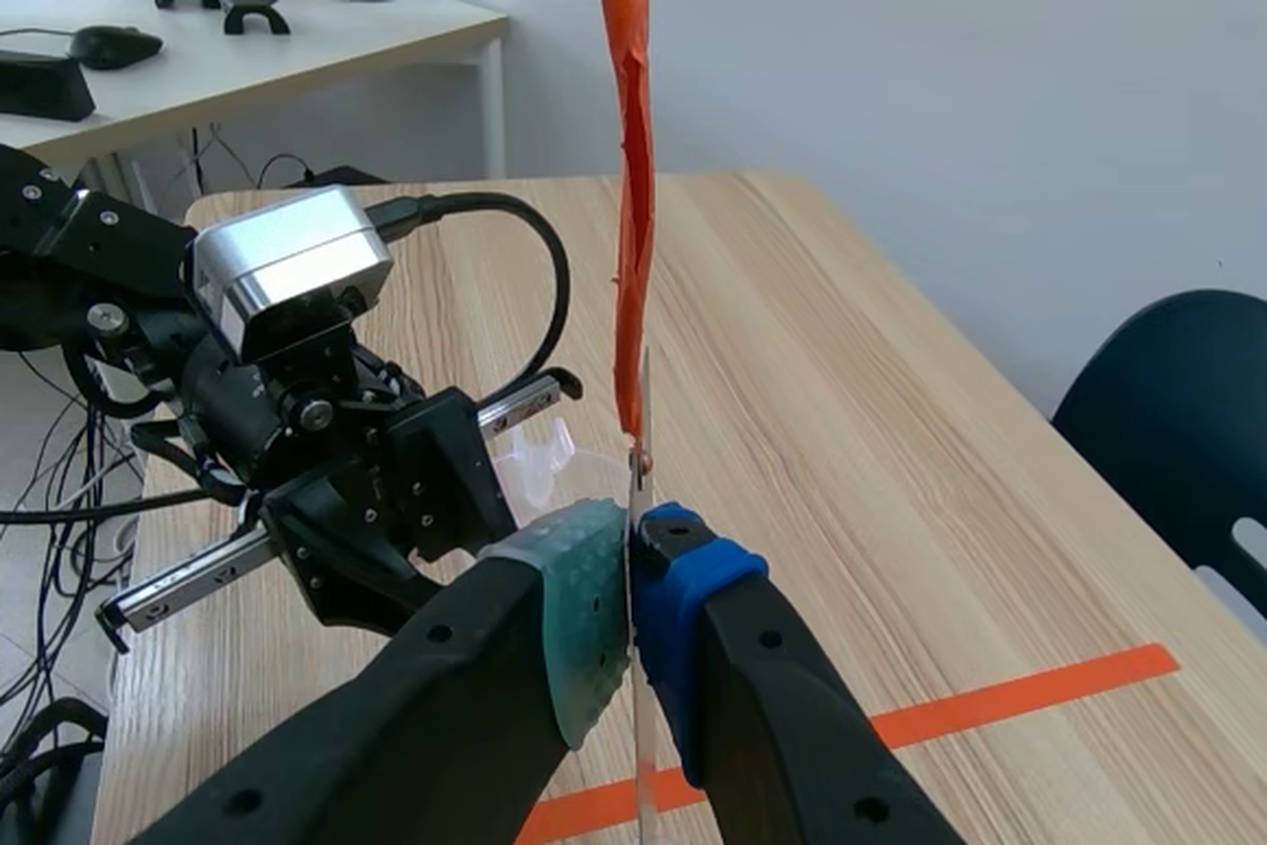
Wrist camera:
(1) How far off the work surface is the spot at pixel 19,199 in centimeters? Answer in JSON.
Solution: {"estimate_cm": 22.0}
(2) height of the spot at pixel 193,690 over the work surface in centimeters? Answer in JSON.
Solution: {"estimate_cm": 0.0}
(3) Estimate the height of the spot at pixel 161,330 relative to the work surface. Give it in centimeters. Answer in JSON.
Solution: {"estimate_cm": 18.4}
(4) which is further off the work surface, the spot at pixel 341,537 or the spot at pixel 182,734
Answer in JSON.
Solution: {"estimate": "spot at pixel 341,537"}
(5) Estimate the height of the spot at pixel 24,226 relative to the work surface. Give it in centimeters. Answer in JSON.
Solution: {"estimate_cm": 21.4}
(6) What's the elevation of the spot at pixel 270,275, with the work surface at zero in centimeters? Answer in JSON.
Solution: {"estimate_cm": 24.8}
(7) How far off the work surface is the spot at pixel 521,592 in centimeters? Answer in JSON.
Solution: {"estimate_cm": 29.0}
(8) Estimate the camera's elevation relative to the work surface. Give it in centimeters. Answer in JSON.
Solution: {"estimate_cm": 36.4}
